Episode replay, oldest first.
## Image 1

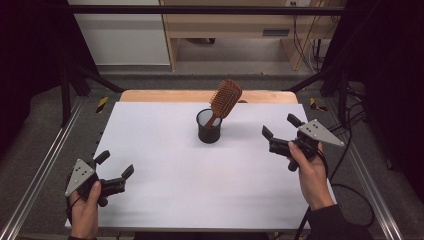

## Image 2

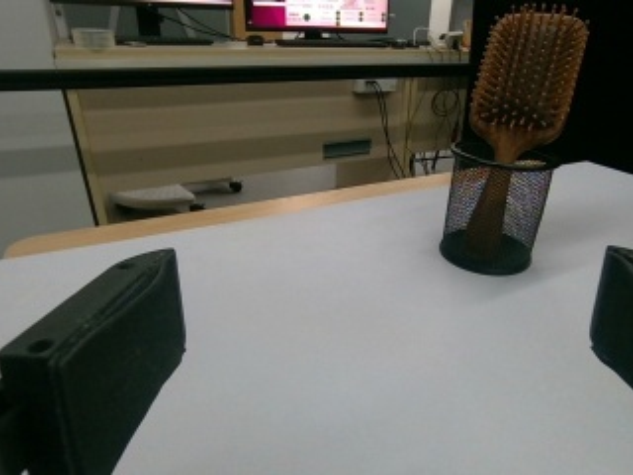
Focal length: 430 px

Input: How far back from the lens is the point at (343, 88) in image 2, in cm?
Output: Estimated at 154.9cm.
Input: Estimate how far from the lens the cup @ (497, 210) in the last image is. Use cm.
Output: The depth is 33.9cm.
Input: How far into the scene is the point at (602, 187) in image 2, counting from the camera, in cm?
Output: Roughly 56.6cm from the viewpoint.
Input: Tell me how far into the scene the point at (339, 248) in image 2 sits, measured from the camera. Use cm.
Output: Its depth is about 40.6cm.
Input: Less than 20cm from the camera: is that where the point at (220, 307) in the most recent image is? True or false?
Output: false
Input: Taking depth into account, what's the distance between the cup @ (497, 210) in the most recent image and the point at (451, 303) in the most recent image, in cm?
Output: The distance is about 8.5cm.
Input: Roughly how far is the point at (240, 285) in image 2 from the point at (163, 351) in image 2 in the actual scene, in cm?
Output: That's roughly 26.5cm.
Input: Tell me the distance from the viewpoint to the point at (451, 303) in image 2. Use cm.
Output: It's 32.4cm away.
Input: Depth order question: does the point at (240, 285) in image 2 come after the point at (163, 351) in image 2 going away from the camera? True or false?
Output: true
